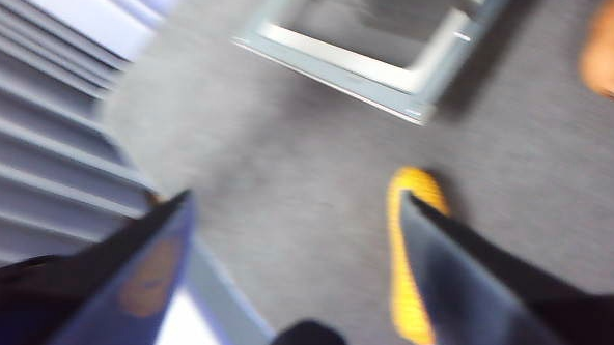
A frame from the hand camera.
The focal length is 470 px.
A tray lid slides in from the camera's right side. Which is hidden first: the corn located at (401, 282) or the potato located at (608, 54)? The potato
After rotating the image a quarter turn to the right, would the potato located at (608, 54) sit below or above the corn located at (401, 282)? Below
